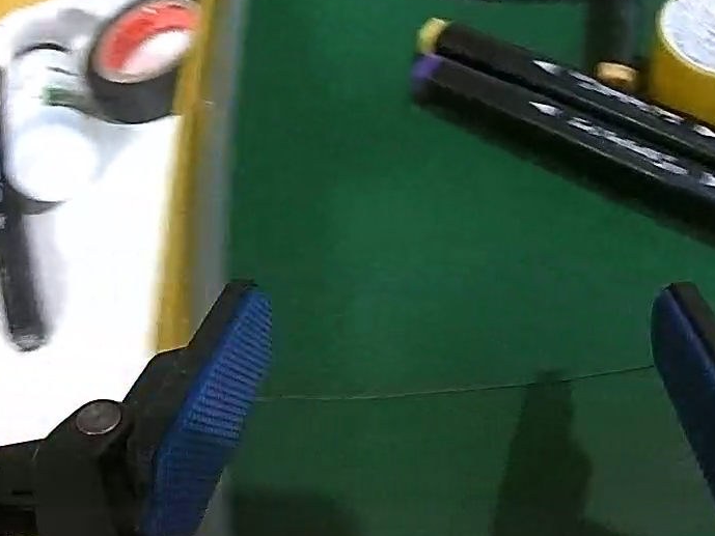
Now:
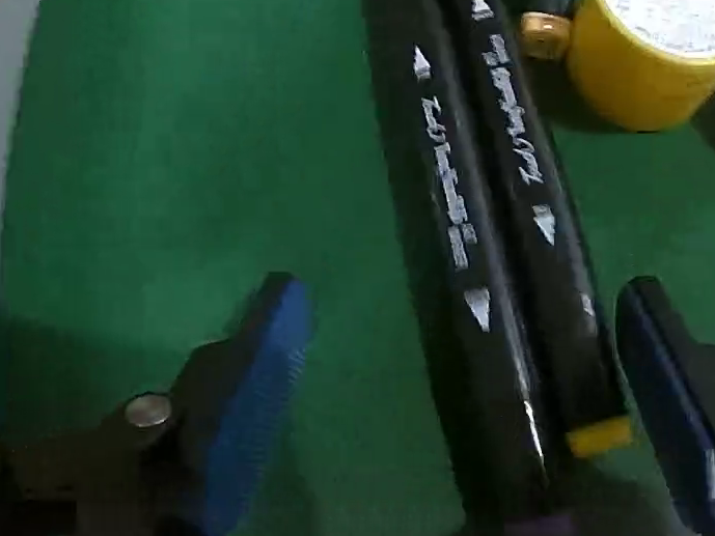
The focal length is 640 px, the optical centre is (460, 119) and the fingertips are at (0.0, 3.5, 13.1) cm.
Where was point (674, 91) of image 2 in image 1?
out of view
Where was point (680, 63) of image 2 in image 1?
out of view
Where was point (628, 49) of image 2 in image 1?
[688, 71]
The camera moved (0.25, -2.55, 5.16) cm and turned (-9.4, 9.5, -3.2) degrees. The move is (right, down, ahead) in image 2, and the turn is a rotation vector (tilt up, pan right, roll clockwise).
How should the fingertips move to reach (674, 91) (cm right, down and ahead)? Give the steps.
Match in image 1: out of view, so can't triangulate
Depth ≈ 13.7 cm
Right of the camera ≈ 4.8 cm
Down from the camera ≈ -0.6 cm
Offset = (right, down, depth) − fingertips = (4.8, -0.6, 13.7) − (0.0, 3.5, 13.1) = (4.8, -4.1, 0.6) cm
If I closed now, would that point be between the fingertips? no
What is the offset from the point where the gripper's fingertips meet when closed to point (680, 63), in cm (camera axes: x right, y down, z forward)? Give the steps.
Match in image 1: out of view, so can't triangulate
Depth ≈ 12.9 cm
Right of the camera ≈ 4.6 cm
Down from the camera ≈ -1.2 cm
Offset = (right, down, depth) − fingertips = (4.6, -1.2, 12.9) − (0.0, 3.5, 13.1) = (4.6, -4.7, -0.2) cm
If I closed now, would that point be between the fingertips? no
